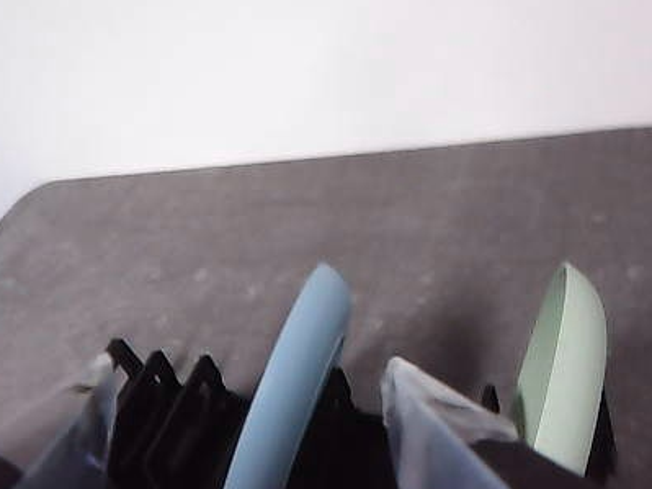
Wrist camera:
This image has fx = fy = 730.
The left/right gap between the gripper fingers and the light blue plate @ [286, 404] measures 20 millimeters to the right.
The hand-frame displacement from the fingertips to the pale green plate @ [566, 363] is 141 millimeters to the right, 99 millimeters down and 173 millimeters forward.
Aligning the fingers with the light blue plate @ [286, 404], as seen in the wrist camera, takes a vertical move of 159 millimeters down.
